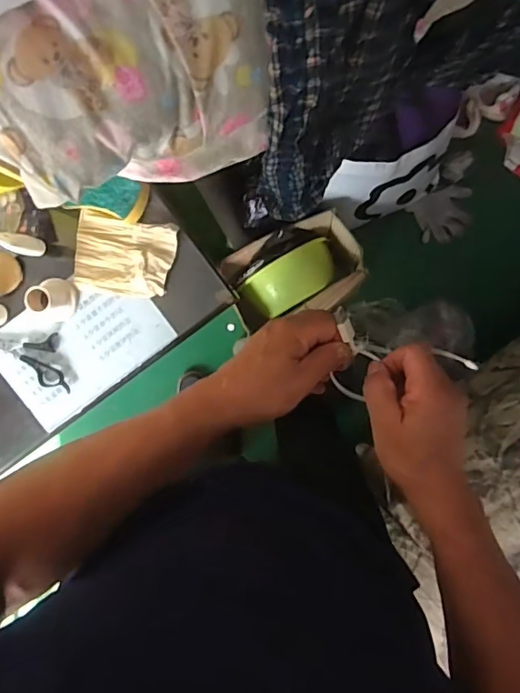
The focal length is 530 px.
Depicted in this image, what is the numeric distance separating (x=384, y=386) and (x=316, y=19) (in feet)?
0.901

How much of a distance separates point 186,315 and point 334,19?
0.389 metres

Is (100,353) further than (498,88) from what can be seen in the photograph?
No

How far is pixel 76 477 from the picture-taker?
39.6 centimetres

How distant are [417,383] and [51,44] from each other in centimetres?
37.1

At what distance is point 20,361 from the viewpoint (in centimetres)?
68.2

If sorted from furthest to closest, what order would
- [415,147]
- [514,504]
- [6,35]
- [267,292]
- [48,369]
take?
[267,292] > [415,147] > [514,504] > [48,369] > [6,35]

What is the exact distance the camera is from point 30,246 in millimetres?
595

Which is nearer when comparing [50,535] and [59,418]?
[50,535]

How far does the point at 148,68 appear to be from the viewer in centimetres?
38.4

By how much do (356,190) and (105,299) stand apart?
28.72 inches

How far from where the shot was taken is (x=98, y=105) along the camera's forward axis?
0.390m

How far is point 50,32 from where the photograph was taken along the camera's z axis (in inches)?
14.82

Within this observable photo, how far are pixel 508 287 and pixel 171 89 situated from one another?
1.579m

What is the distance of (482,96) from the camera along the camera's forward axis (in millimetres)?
1397

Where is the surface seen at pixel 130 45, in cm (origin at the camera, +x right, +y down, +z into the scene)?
(-9.3, -21.5, 37.8)

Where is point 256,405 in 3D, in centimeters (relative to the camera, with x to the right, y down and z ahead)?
(-0.3, 4.7, 42.6)

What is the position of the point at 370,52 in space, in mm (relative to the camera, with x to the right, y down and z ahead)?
(85, -226, 408)

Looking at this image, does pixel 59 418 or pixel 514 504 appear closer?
pixel 59 418

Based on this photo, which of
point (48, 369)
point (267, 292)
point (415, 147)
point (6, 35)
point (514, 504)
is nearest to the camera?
point (6, 35)

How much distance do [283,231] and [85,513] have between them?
2.979 feet

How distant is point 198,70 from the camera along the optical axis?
0.398m

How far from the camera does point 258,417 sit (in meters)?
0.428
